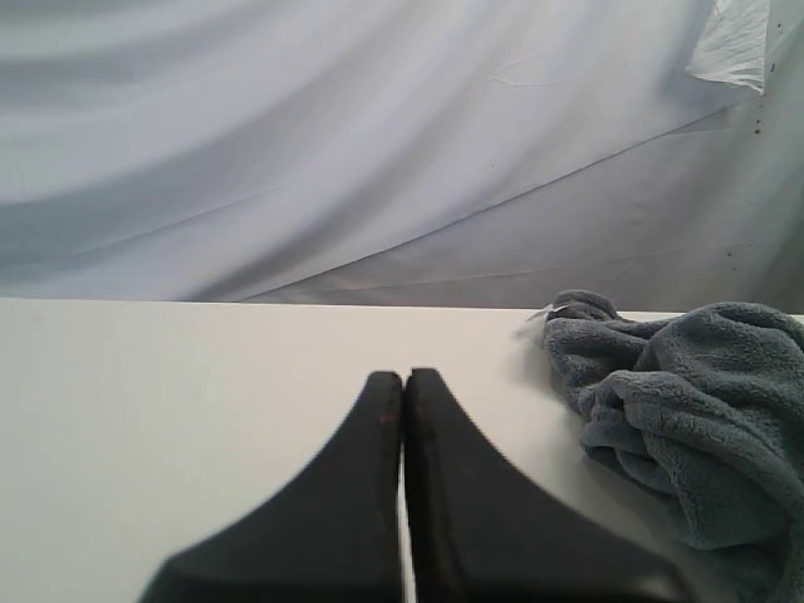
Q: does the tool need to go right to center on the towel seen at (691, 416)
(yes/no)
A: yes
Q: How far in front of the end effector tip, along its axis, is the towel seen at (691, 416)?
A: around 101 millimeters
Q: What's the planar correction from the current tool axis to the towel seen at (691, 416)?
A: 109 millimeters to the right and 62 millimeters down
